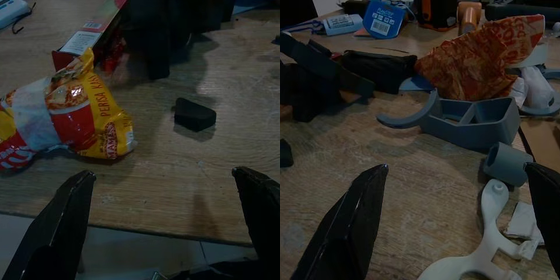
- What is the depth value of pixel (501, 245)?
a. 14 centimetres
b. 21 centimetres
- a. 14 centimetres
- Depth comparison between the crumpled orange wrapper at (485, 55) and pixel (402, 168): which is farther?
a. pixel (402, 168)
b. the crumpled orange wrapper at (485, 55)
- b. the crumpled orange wrapper at (485, 55)
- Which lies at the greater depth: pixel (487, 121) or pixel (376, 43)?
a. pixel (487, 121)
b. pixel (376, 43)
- b. pixel (376, 43)
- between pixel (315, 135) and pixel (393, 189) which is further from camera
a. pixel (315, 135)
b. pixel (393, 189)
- a. pixel (315, 135)
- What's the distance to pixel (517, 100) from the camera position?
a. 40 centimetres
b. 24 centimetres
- b. 24 centimetres
